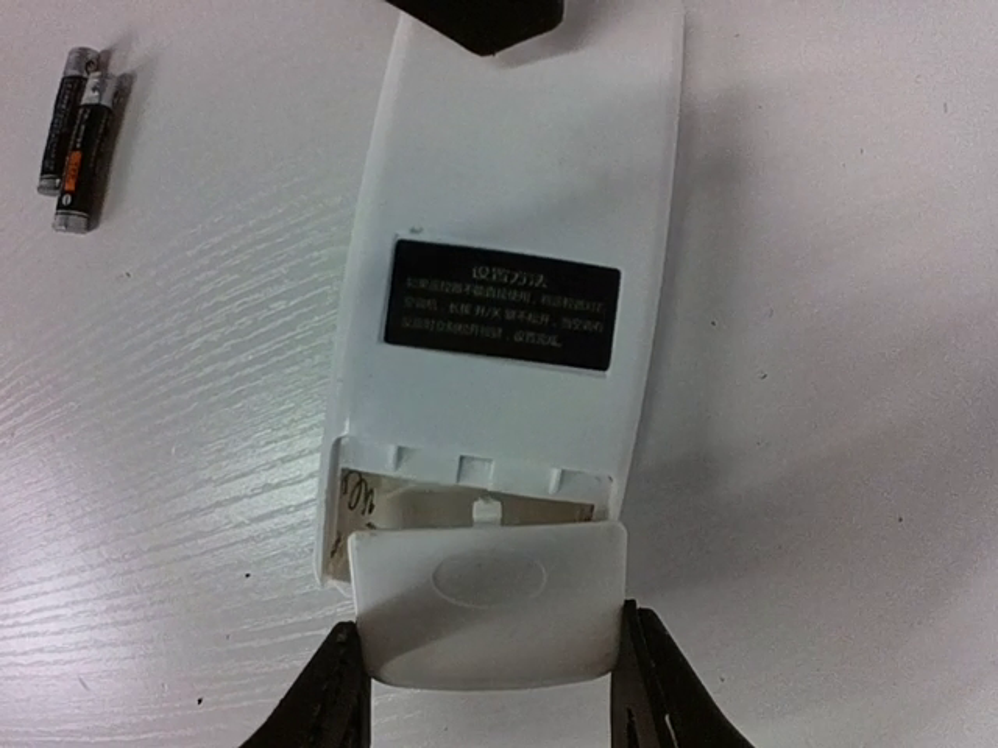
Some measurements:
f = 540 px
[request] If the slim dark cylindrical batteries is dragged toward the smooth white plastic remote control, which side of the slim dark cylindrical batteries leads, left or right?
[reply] right
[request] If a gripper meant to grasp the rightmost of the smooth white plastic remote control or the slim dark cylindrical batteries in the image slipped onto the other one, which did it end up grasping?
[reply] the slim dark cylindrical batteries
